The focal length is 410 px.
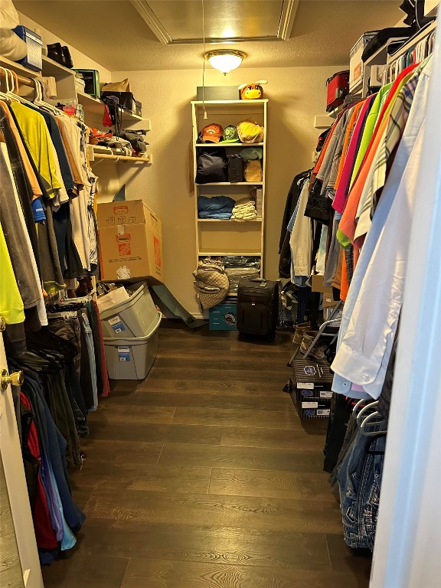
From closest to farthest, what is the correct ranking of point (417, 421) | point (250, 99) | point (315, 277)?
1. point (417, 421)
2. point (315, 277)
3. point (250, 99)

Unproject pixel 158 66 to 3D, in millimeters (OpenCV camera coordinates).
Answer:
(-569, -2094, 3777)

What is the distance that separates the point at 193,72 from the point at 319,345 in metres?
2.82

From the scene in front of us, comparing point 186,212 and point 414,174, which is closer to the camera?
point 414,174

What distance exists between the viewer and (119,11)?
2.47 metres

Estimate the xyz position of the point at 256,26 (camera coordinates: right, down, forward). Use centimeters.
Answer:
(24, -177, 271)

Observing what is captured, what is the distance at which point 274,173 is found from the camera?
405 centimetres

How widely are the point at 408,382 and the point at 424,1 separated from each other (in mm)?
1586

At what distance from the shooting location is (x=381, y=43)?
192 centimetres

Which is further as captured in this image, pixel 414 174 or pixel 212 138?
pixel 212 138

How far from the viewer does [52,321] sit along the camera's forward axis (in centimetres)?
212

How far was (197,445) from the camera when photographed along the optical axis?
7.66 ft

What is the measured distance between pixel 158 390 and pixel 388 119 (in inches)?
94.4

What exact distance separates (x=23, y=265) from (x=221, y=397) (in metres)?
1.84

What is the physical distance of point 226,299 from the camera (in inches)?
158

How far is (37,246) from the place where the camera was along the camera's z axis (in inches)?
62.6

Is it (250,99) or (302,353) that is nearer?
(302,353)

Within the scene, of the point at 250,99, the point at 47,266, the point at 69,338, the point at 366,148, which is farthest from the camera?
the point at 250,99

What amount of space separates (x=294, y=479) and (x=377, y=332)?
4.47 feet

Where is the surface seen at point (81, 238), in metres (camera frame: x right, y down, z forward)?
(-0.71, -0.28, 2.08)

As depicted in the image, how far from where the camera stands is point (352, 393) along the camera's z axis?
1103 mm

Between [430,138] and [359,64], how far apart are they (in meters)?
1.97

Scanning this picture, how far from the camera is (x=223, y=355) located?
3.54m
